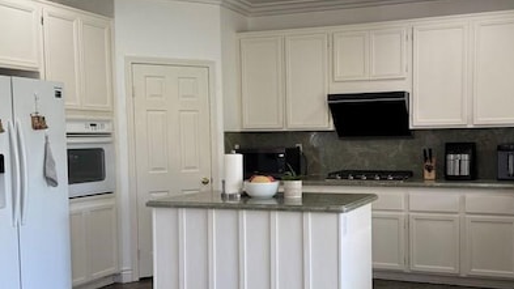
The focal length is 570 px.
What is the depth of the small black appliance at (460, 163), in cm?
518.4
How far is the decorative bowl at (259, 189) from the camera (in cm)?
375.8
